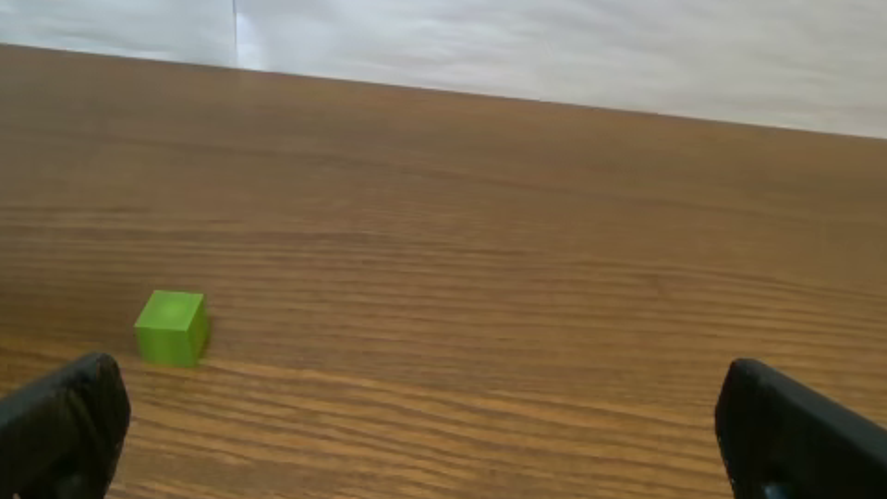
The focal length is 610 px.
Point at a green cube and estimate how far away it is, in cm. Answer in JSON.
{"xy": [172, 320], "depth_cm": 30.3}
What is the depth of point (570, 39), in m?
0.59
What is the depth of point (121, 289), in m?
0.35
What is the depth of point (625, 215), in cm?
46.4
